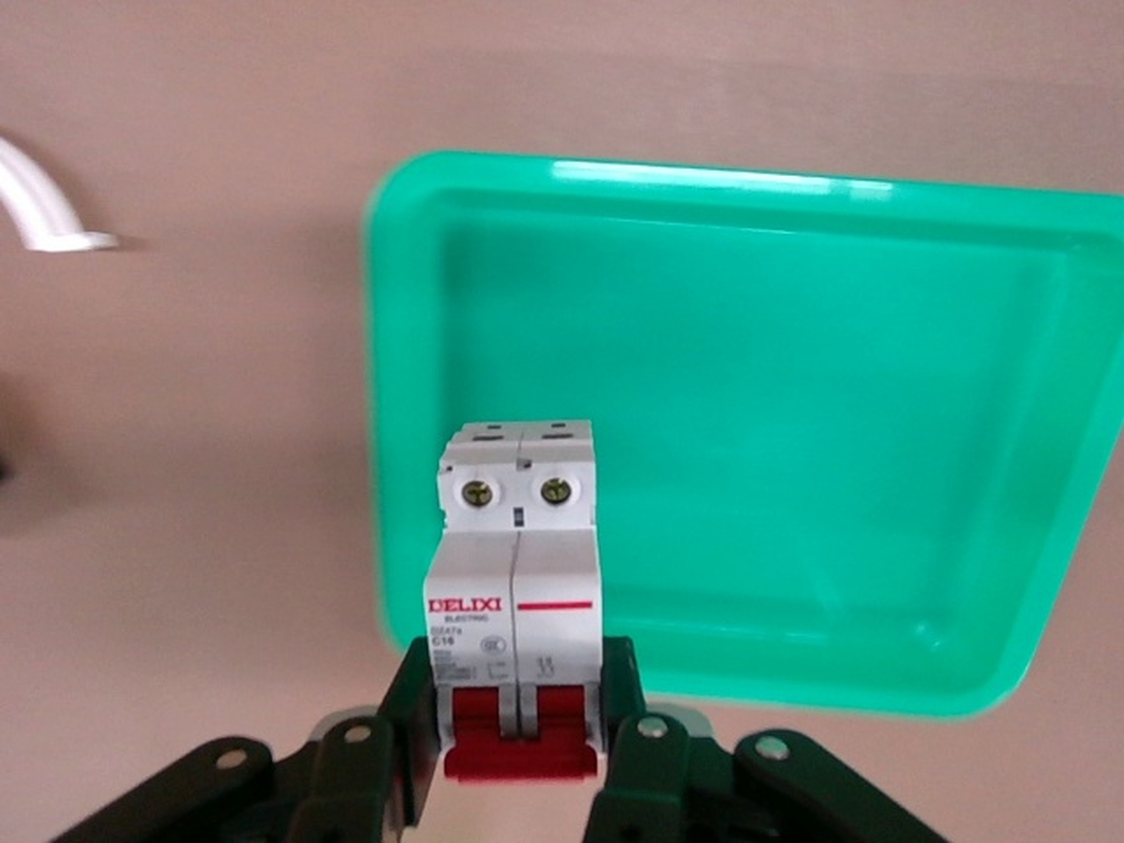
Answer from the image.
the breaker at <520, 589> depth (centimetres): 14
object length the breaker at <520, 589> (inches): 3
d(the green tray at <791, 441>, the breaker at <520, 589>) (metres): 0.23
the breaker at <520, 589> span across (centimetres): 4
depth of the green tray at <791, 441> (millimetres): 335
